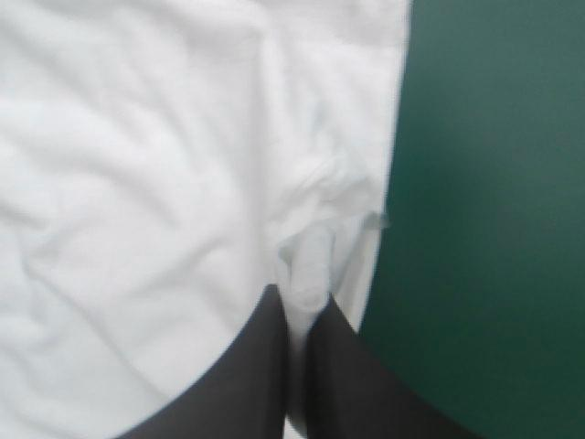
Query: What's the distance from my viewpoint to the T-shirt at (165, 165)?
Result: about 0.216 m
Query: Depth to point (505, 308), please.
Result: about 0.199 m
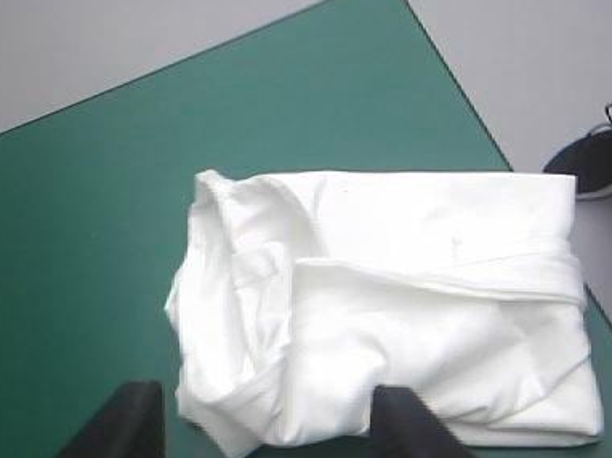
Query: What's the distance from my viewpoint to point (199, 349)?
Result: about 0.491 m
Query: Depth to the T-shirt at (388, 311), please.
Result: about 0.481 m
